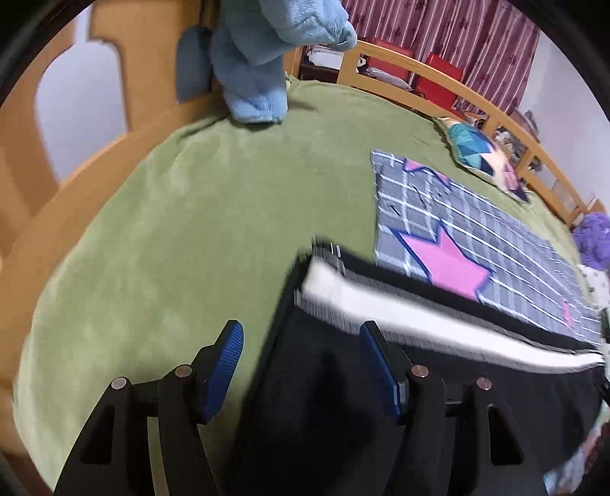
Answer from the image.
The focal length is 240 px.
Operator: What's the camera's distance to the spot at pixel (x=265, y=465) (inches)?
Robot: 4.1 in.
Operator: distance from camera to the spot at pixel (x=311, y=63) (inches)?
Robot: 47.9 in.
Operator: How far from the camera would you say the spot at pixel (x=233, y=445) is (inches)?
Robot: 4.7 in.
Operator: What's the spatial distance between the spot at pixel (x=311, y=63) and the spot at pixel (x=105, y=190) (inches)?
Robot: 67.2 in.
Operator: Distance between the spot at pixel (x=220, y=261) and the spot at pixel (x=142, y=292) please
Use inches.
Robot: 3.1 in.
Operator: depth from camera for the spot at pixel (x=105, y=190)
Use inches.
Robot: 8.6 in.
